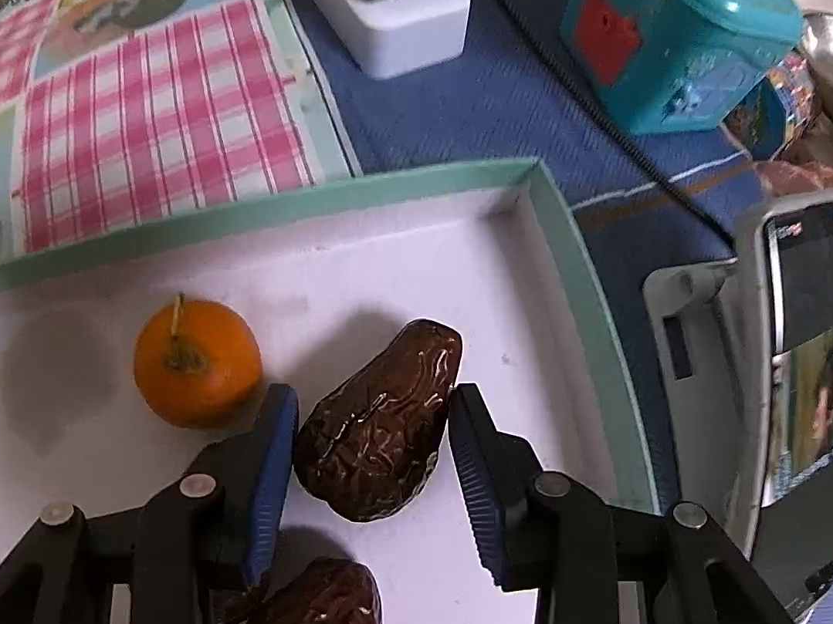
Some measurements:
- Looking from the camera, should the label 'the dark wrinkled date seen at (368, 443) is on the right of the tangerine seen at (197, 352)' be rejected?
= no
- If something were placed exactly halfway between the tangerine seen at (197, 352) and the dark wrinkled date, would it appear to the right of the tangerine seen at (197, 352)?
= yes
